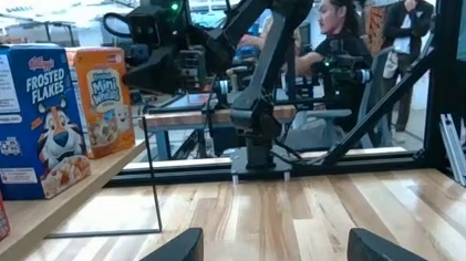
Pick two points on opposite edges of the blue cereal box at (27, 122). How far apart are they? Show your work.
Actual size ≈ 11.8 cm
Edge pixels: (10, 45), (45, 197)
Size in pixels = √((45 - 10)² + (197 - 45)²) = 156 px
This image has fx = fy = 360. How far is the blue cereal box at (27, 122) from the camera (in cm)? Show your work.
Distance from the camera = focal length × actual size / size in pixels = 360 × 11.8 / 156 = 27.2 cm
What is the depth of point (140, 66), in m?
0.460
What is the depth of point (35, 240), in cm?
25.3
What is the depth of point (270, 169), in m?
0.752
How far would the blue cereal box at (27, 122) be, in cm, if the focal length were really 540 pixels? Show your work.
Distance from the camera = focal length × actual size / size in pixels = 540 × 11.8 / 156 = 40.8 cm
